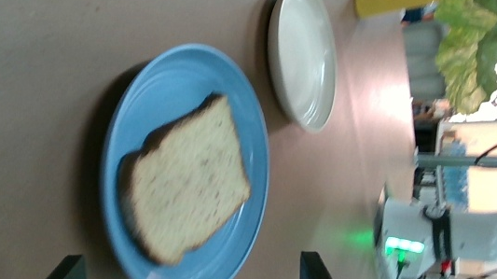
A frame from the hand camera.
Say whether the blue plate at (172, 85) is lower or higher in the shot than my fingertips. Higher.
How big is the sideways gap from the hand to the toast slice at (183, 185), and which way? 1.7 cm left.
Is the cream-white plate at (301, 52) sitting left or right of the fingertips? Right.
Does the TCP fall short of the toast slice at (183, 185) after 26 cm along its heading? No.
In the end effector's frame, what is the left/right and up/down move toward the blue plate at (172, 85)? 2.6 cm left and 8.2 cm up.
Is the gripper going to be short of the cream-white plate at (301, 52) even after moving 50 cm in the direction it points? No.
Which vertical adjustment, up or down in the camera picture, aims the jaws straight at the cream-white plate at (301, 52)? Up.
